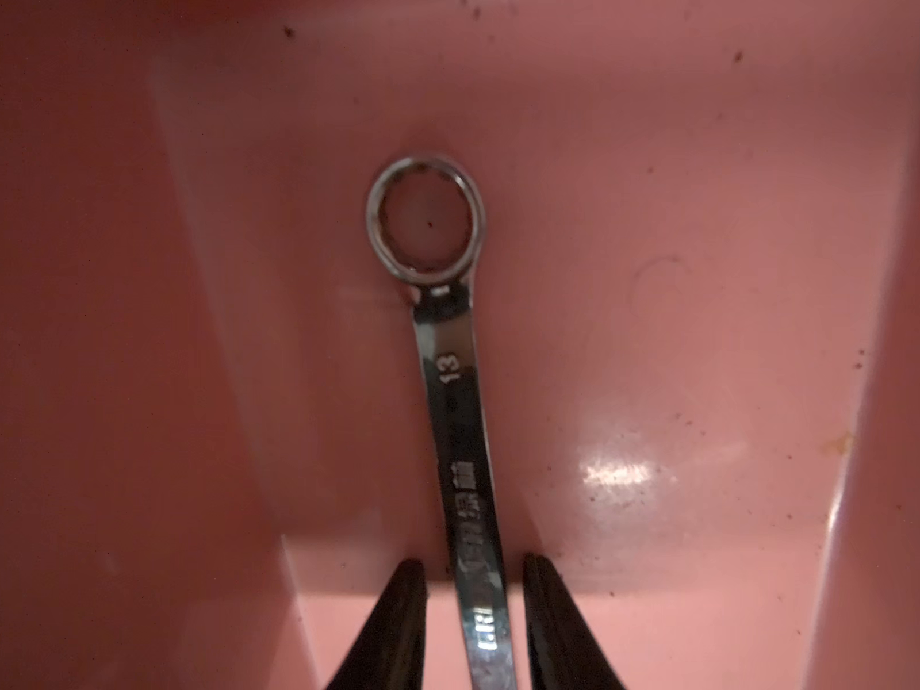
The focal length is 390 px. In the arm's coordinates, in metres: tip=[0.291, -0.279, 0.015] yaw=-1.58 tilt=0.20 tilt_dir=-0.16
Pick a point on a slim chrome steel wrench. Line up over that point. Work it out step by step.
Slim chrome steel wrench: pixel (438, 288)
Spot straight below the gripper: (477, 575)
Offset right in the image ≈ -0.008 m
Offset up in the image ≈ 0.066 m
Image right, in the arm's axes = (cos(yaw), sin(yaw)) = (cos(-1.58), sin(-1.58)) = (-0.009, -1.000)
Image up, in the arm's axes = (-sin(yaw), cos(yaw)) = (1.000, -0.009)
Move = offset right × image right + offset up × image up = -0.008 × (-0.009, -1.000) + 0.066 × (1.000, -0.009) = (0.066, 0.007) m
Target = tip + move = (0.291, -0.279) + (0.066, 0.007) = (0.357, -0.272) m
Length of the move = √(0.066² + 0.007²) = 0.066 m
Lined up to begin with (within 0.02 m)? 0.066 ≥ 0.02, so no
